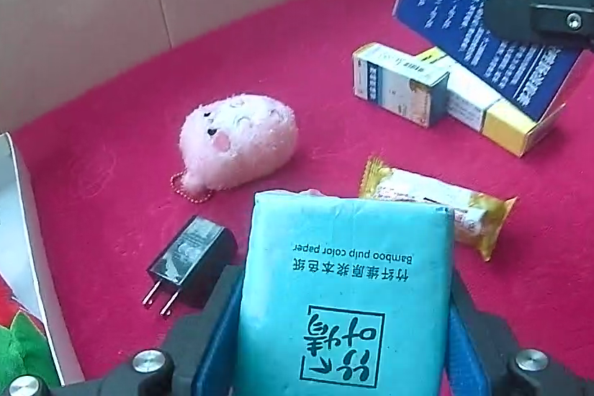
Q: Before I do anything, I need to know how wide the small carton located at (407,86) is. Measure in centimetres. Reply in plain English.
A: Something like 4.2 cm.
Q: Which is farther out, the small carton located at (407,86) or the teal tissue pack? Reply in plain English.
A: The small carton is further away.
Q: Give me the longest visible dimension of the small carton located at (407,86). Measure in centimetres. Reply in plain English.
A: About 7.1 cm.
